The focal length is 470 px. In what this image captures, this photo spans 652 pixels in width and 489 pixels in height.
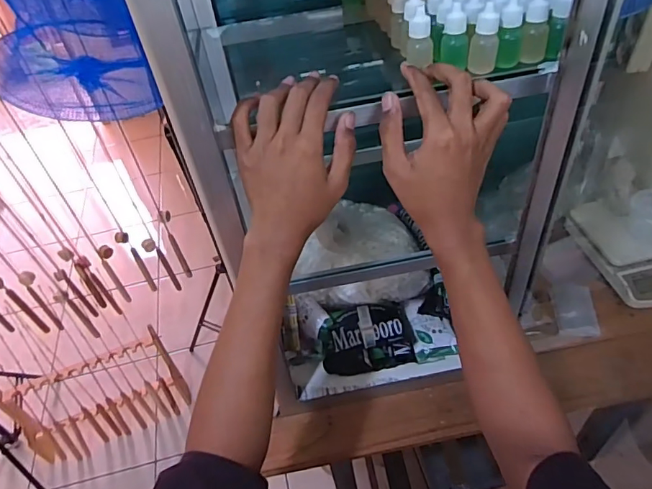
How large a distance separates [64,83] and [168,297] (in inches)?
35.89

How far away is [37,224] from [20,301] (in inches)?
9.63

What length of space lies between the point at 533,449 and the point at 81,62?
0.647 metres

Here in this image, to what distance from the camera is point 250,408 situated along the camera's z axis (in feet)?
1.333

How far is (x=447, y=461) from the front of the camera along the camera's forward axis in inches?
41.09

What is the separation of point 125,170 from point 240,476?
2.950ft

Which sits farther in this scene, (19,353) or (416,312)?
(19,353)

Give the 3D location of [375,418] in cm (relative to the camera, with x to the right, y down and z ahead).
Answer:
(7.2, 25.4, 68.4)

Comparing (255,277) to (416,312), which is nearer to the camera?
(255,277)

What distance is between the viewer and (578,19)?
351 mm

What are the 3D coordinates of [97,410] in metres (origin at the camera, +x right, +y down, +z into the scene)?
(-0.700, 0.510, 1.442)

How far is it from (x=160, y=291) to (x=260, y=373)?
41.45 inches

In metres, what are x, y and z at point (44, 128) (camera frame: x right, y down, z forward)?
(-0.577, -0.238, 0.964)

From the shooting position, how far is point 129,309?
1.342m

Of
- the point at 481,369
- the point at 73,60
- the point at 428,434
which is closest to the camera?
the point at 481,369

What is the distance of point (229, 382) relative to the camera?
0.399m

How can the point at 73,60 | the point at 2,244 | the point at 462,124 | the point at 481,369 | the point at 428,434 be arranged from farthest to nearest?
the point at 2,244, the point at 428,434, the point at 73,60, the point at 481,369, the point at 462,124

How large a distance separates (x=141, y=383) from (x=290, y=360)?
0.968 meters

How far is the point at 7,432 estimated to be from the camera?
142.6 cm

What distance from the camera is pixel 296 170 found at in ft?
1.276

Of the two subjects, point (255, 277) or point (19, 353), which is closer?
point (255, 277)

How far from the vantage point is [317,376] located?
0.682 metres

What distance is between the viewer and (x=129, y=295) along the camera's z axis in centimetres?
132.5
